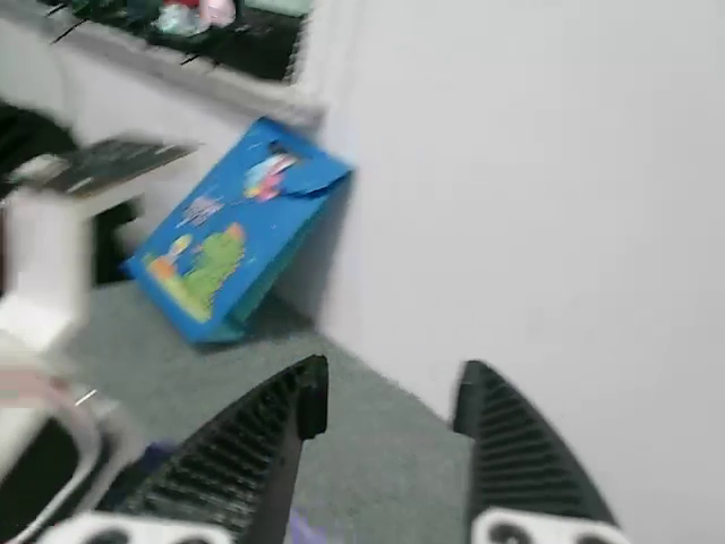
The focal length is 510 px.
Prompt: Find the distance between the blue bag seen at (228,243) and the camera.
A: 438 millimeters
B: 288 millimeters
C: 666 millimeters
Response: C

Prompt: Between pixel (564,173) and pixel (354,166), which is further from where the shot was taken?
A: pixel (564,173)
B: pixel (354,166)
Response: B

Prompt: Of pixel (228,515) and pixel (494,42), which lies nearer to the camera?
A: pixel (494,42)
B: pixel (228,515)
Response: B

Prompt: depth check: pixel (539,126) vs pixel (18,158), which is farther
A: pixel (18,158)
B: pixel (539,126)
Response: A

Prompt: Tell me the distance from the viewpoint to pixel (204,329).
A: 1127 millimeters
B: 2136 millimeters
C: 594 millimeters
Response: C

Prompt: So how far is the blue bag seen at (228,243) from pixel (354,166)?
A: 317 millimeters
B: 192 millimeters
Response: B

